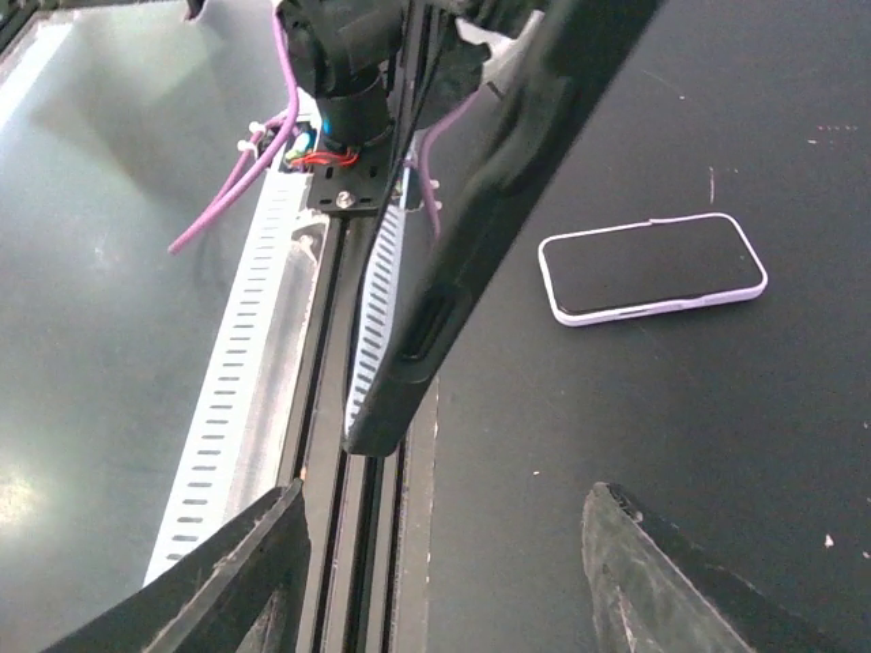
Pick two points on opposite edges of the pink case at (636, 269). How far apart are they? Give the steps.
True span ≈ 15.3 cm
Endpoints: (545, 284), (755, 251)
Span in pixels = √((755 − 545)² + (284 − 251)²) = 213 px
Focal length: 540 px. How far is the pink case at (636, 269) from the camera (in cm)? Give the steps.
Distance from the camera = focal length × true span / span in pixels = 540 × 15.3 / 213 = 38.8 cm
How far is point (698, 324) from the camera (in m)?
0.370
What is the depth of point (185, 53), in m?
0.626
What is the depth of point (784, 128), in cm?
45.8
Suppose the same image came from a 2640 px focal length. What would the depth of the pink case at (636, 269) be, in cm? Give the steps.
Distance from the camera = focal length × true span / span in pixels = 2640 × 15.3 / 213 = 189.6 cm
